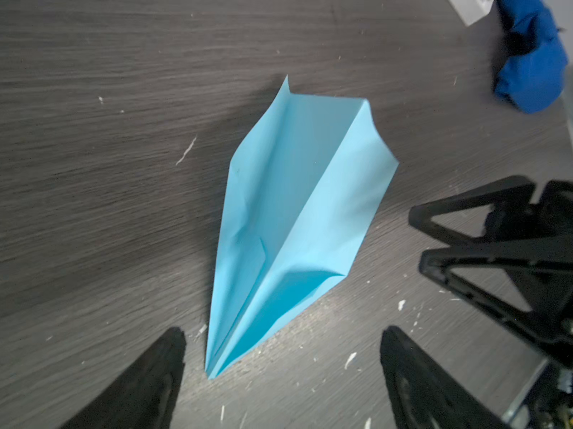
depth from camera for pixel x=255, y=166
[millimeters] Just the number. 177
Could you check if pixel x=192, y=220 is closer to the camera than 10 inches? yes
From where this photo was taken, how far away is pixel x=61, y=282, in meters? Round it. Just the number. 0.13
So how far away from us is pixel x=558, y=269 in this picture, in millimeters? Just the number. 115
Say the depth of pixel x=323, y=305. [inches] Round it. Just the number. 8
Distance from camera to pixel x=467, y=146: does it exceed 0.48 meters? no
